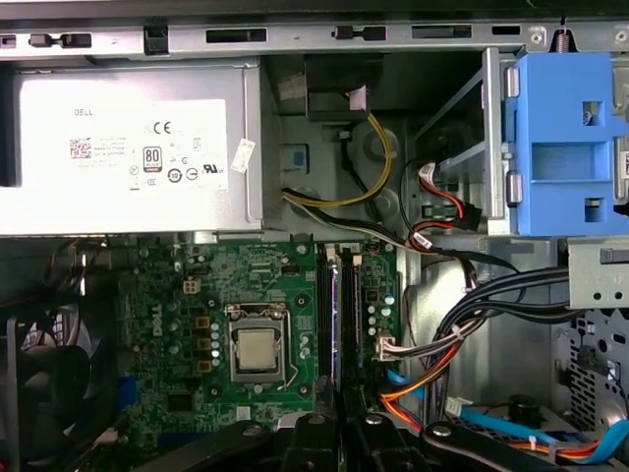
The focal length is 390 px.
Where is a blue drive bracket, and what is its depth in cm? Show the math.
Position in the image: (565, 147)
Opposite edges: (566, 53), (566, 235)
Span in the image = 235 − 53 = 182 px
Actual span ≈ 8.0 cm
Depth = focal length × actual span ÷ span in the image = 390 × 8.0 ÷ 182 = 17.1 cm
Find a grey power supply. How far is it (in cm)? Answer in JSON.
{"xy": [127, 147], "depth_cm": 18.2}
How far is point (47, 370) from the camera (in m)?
0.211
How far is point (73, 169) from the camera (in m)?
0.182
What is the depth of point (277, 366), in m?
0.320
